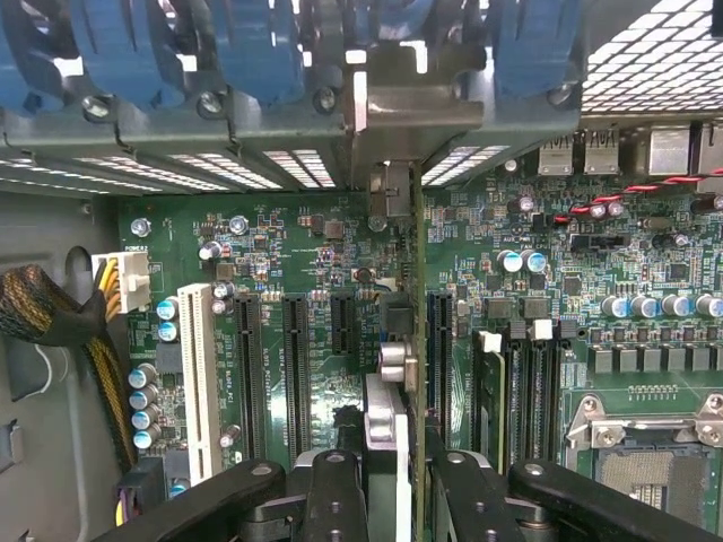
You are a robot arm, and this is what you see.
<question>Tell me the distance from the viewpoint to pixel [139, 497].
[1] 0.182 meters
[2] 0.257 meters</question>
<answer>1</answer>
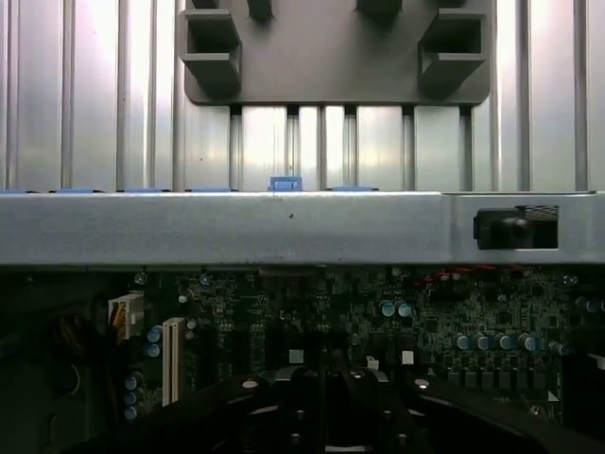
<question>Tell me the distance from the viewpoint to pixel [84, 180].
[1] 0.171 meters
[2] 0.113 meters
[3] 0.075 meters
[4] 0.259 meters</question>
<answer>4</answer>
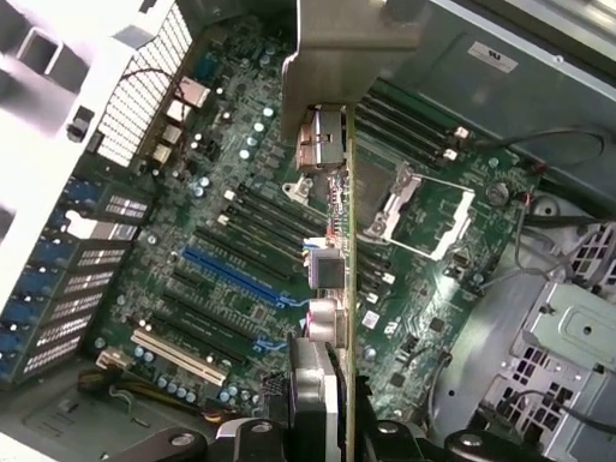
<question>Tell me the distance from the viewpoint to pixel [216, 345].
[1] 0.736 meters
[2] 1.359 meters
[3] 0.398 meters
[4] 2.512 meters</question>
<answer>3</answer>
